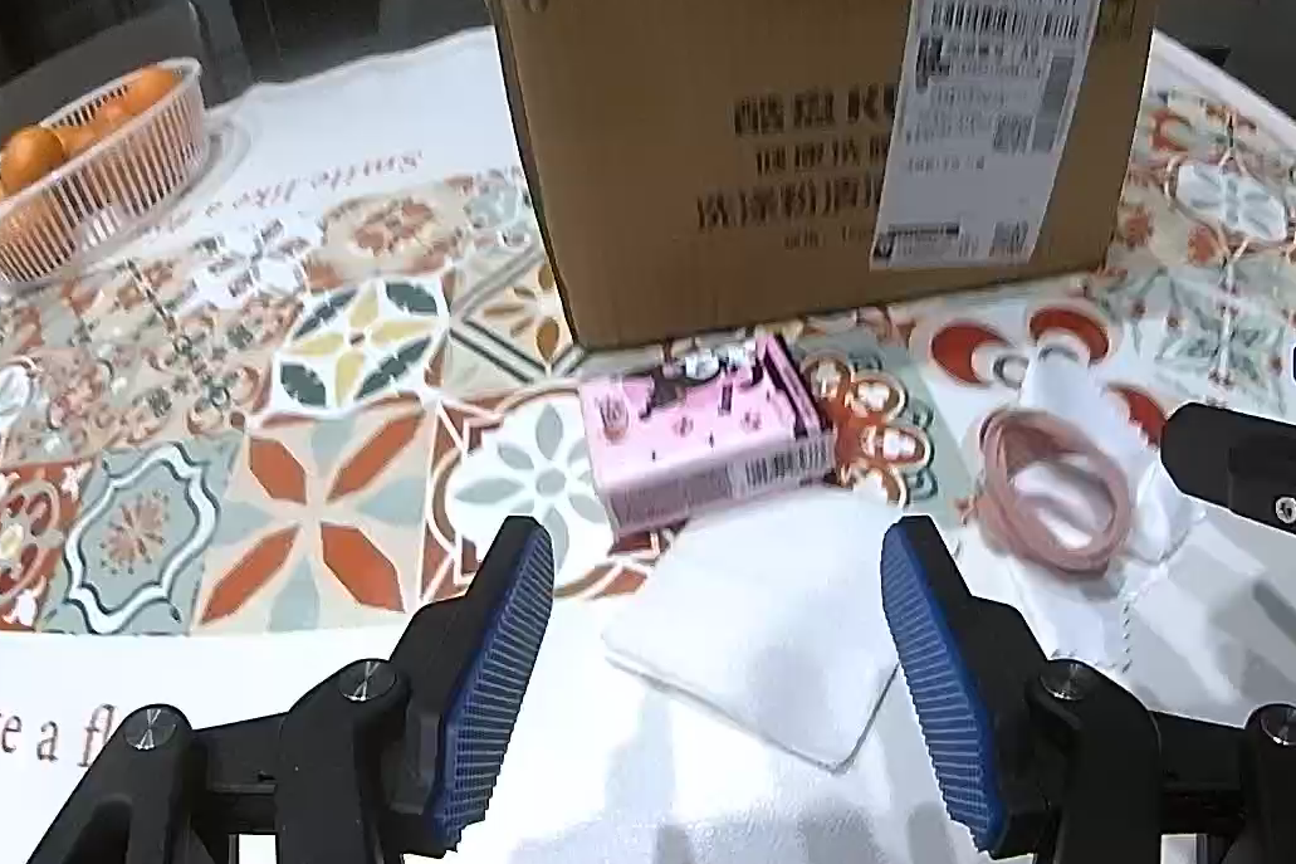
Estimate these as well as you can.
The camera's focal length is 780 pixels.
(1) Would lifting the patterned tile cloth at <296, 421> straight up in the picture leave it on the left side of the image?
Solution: yes
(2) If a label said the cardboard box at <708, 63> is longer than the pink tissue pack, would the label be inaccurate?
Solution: no
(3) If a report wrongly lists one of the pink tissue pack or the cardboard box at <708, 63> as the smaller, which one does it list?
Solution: the cardboard box
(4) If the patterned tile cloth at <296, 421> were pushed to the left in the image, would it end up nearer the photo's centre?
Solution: no
